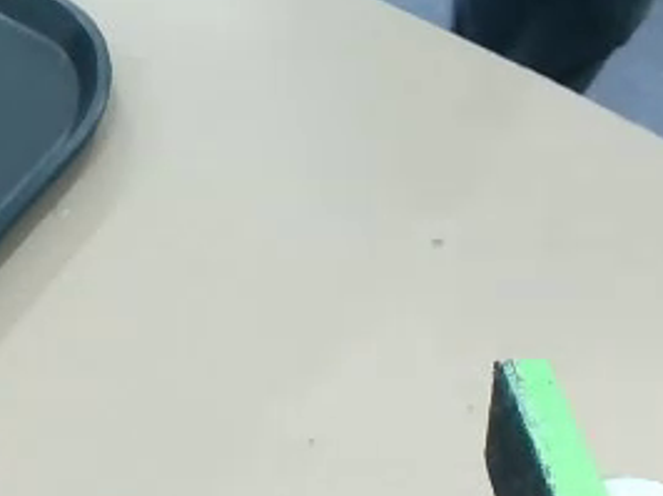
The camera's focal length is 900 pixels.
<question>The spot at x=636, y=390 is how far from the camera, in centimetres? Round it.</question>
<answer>~29 centimetres</answer>
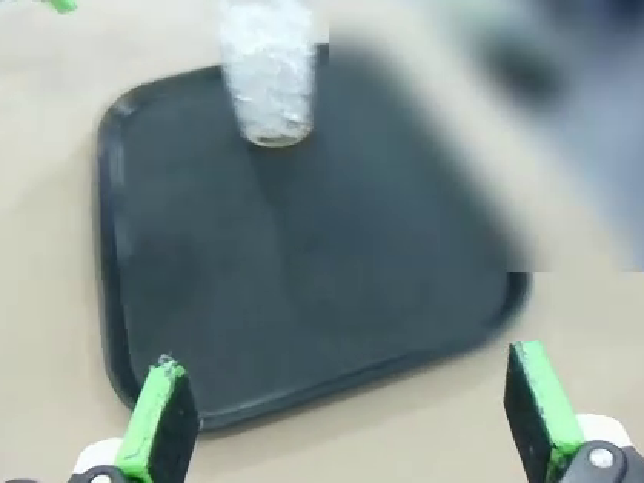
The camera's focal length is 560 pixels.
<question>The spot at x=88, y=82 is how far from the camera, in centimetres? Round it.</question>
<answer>~53 centimetres</answer>
